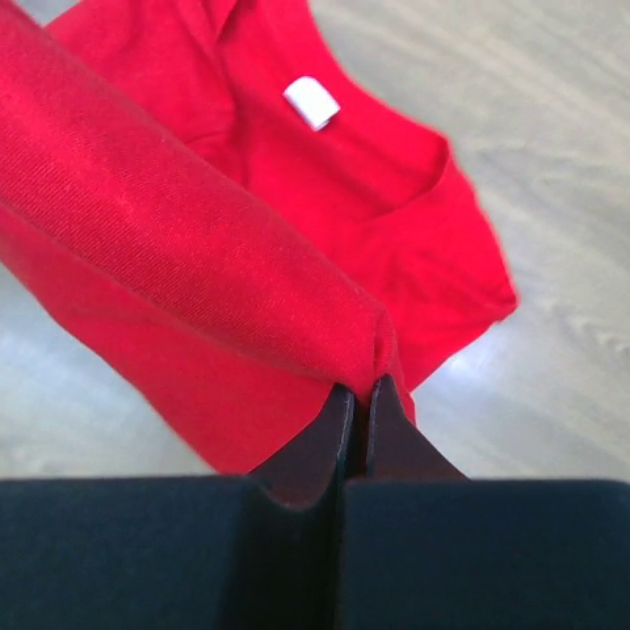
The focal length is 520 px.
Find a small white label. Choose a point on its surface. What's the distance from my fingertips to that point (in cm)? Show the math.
Where the fingertips would meet: at (367, 386), depth: about 14.9 cm
Small white label: at (307, 95), depth: about 26.9 cm
Forward = object depth - fingertip depth = 26.9 - 14.9 = 12.0 cm
Right of the fingertips: about -3.6 cm
Down from the fingertips: about -13.7 cm
Distance = sqrt(forward^2 + right^2 + down^2) = sqrt(12.0^2 + (-3.6)^2 + (-13.7)^2) = 18.6 cm
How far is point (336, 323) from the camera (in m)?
0.131
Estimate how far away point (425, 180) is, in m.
0.279
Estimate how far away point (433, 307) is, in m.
0.282
